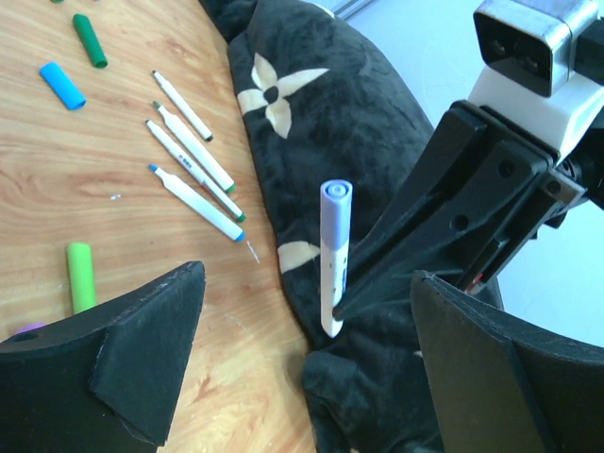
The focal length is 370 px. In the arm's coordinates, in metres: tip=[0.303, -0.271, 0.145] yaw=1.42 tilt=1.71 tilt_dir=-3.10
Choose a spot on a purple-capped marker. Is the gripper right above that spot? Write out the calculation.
Purple-capped marker: at (336, 191)
Spot straight below the gripper: (98, 377)
Error right in the picture ≈ -0.020 m (measured in the arm's xy plane; from this camera angle, the point appears right of the landing spot)
Error up in the picture ≈ 0.012 m
Picture right, in the arm's axes = (cos(yaw), sin(yaw)) = (cos(1.42), sin(1.42)) = (0.150, 0.989)
Picture up, in the arm's axes = (-sin(yaw), cos(yaw)) = (-0.989, 0.150)
Move = error right · picture right + error up · picture up = -0.020 · (0.150, 0.989) + 0.012 · (-0.989, 0.150) = (-0.015, -0.018) m
Goal = tip + move = (0.303, -0.271) + (-0.015, -0.018) = (0.288, -0.289) m
Distance to move = √((-0.015)² + (-0.018)²) = 0.023 m
Lined up (within 0.02 m)? 0.023 ≥ 0.02, so no
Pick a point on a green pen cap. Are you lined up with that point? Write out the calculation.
Green pen cap: at (82, 25)
Spot straight below the gripper: (98, 377)
Error right in the picture ≈ -0.157 m
Error up in the picture ≈ 0.219 m
Picture right, in the arm's axes = (cos(yaw), sin(yaw)) = (cos(1.42), sin(1.42)) = (0.150, 0.989)
Picture up, in the arm's axes = (-sin(yaw), cos(yaw)) = (-0.989, 0.150)
Move = error right · picture right + error up · picture up = -0.157 · (0.150, 0.989) + 0.219 · (-0.989, 0.150) = (-0.240, -0.122) m
Goal = tip + move = (0.303, -0.271) + (-0.240, -0.122) = (0.063, -0.393) m
Distance to move = √((-0.240)² + (-0.122)²) = 0.269 m
Lined up (within 0.02 m)? 0.269 ≥ 0.02, so no
